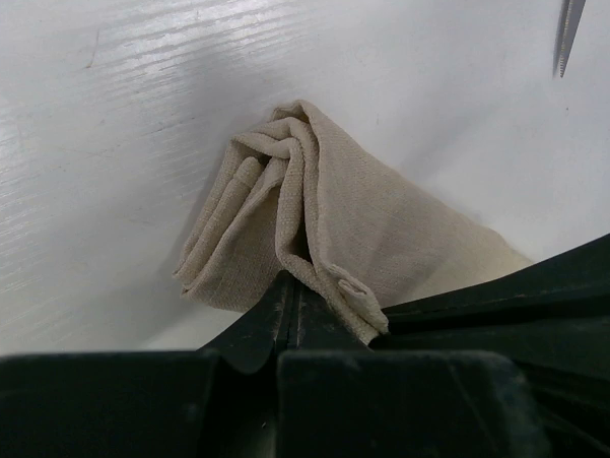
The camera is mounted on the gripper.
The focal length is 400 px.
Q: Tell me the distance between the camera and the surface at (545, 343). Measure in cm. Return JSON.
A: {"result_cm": 8.4}
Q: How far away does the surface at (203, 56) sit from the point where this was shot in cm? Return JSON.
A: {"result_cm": 13.9}
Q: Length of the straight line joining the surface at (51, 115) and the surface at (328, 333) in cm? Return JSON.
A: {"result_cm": 10.6}
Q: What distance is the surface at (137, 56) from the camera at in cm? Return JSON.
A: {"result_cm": 12.9}
